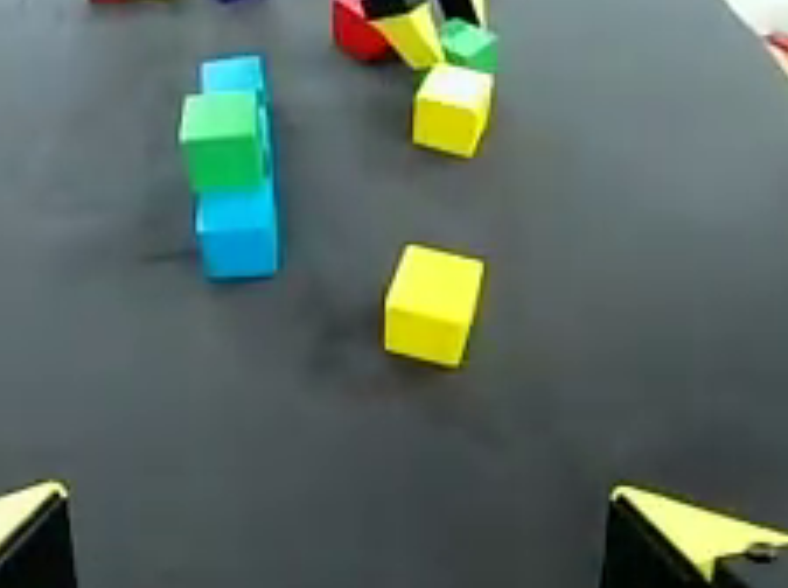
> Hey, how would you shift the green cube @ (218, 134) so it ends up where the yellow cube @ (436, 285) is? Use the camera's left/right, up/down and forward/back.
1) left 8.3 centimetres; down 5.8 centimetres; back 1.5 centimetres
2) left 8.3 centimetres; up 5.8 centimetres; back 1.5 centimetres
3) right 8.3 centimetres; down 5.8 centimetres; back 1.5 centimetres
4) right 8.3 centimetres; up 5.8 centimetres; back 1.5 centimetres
3
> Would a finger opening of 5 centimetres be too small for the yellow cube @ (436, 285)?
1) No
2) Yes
1
